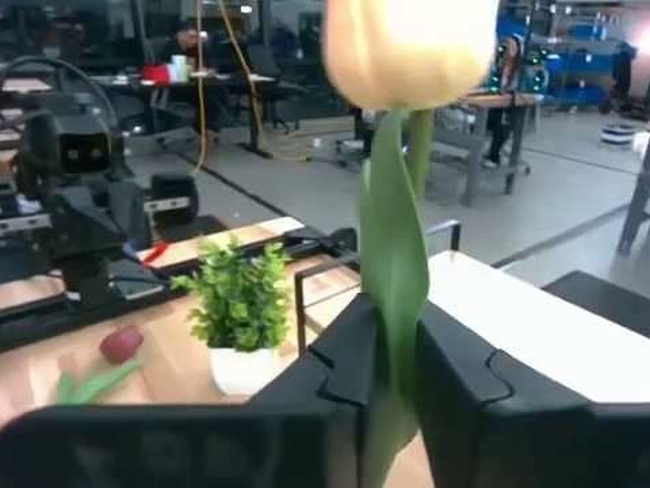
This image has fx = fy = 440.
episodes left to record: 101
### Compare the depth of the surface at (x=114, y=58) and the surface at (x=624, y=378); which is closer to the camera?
The surface at (x=624, y=378) is in front.

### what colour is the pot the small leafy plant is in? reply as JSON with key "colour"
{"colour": "white"}

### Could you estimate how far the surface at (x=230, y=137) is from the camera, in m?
The camera is 4.35m from the surface at (x=230, y=137).

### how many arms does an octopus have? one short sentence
An octopus has eight arms.

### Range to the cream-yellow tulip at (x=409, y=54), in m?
Somewhere near 0.08m.

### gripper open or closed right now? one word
closed

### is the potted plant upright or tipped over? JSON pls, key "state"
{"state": "upright"}

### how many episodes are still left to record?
101 episodes

